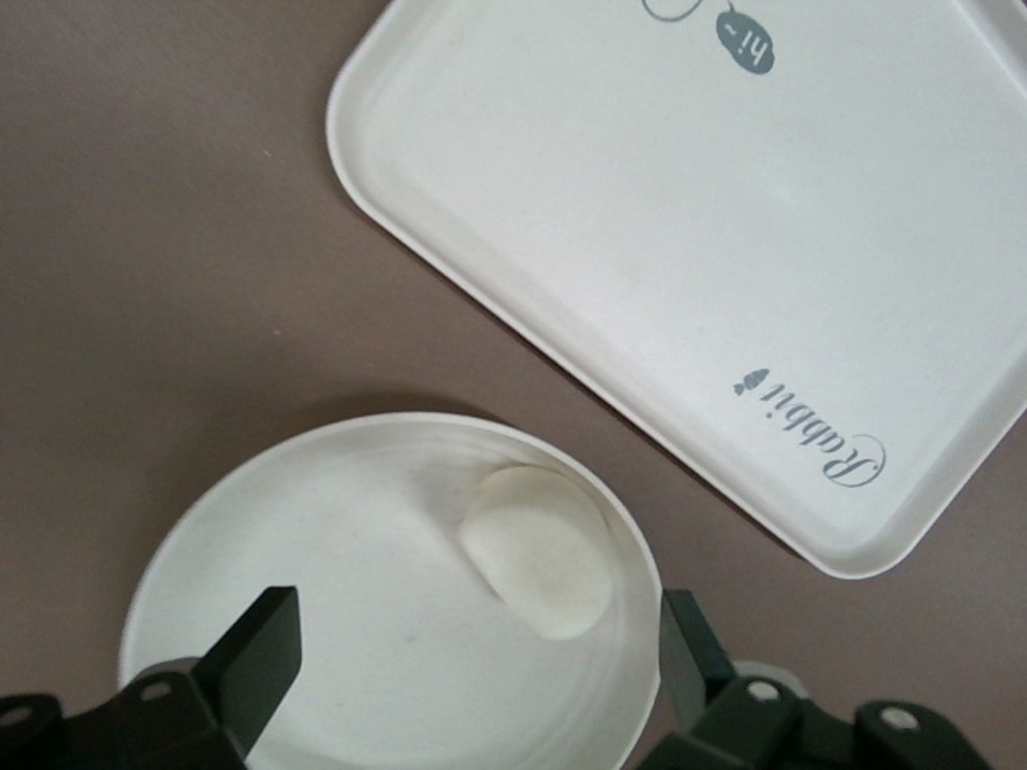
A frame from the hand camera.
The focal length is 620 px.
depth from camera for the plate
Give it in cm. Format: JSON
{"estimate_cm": 23}
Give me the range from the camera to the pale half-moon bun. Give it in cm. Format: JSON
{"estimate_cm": 22}
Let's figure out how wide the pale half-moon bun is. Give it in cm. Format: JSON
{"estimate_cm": 6}
